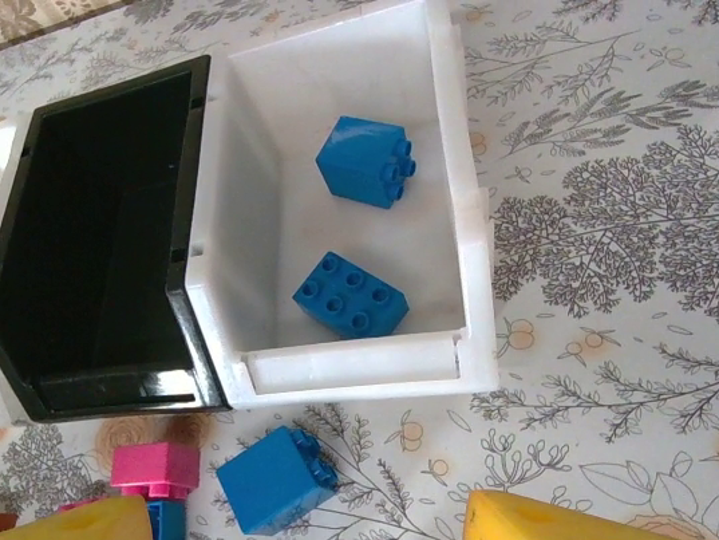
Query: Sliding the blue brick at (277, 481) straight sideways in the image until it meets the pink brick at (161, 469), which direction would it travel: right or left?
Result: left
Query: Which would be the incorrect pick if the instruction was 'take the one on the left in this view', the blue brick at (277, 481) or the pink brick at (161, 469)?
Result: the blue brick
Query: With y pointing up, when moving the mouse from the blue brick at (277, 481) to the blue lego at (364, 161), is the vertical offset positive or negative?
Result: positive
